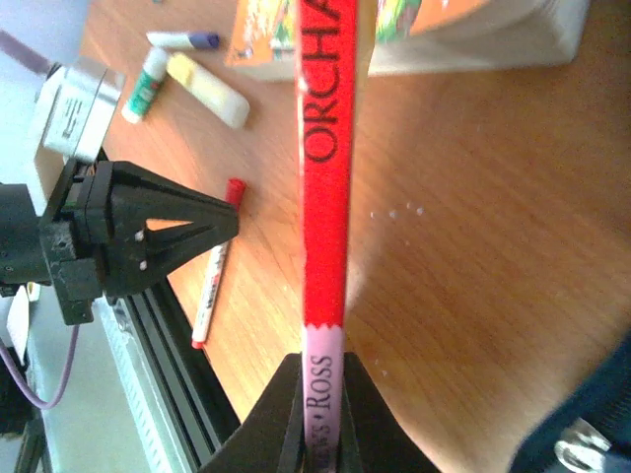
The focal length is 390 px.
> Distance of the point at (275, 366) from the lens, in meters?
0.257
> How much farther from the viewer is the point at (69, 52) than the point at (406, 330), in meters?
0.414
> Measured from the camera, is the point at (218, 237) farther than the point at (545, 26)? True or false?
True.
